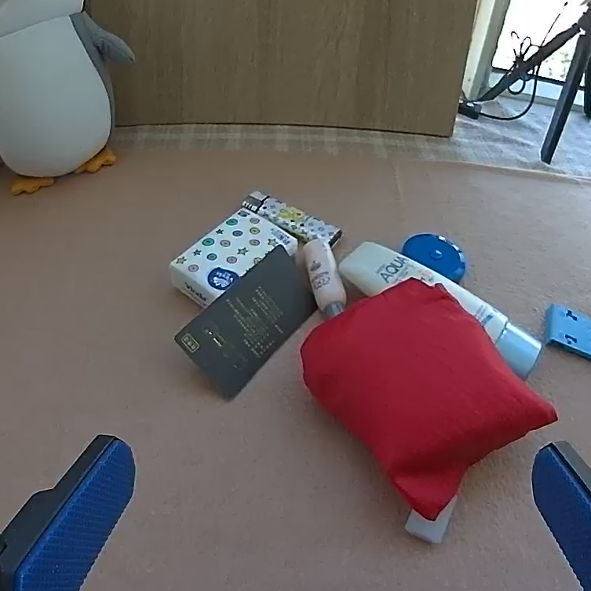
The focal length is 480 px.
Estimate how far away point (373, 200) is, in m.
0.403
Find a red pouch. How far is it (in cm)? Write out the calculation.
Location: (403, 366)
Edges: (350, 307), (482, 457)
Apparent span = √((482 − 350)² + (457 − 307)²) = 200 px
Actual span ≈ 10.9 cm
Depth = focal length × actual span ÷ apparent span = 480 × 10.9 ÷ 200 = 26.2 cm
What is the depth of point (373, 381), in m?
0.246
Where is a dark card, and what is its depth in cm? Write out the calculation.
Location: (242, 327)
Edges: (226, 291), (276, 348)
Apparent span = √((276 − 226)² + (348 − 291)²) = 76 px
Actual span ≈ 4.7 cm
Depth = focal length × actual span ÷ apparent span = 480 × 4.7 ÷ 76 = 29.7 cm
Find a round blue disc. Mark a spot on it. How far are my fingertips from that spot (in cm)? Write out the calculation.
Where the fingertips would meet: at (334, 425), depth ≈ 13.1 cm
Round blue disc: at (439, 253), depth ≈ 35.1 cm
Forward = object depth − fingertip depth = 35.1 − 13.1 = 22.0 cm
Right of the fingertips ≈ 7.7 cm
Down from the fingertips ≈ -6.8 cm
Total distance = √(forward² + right² + down²) = √(22.0² + 7.7² + (-6.8)²) = 24.3 cm
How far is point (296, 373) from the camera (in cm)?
29.1
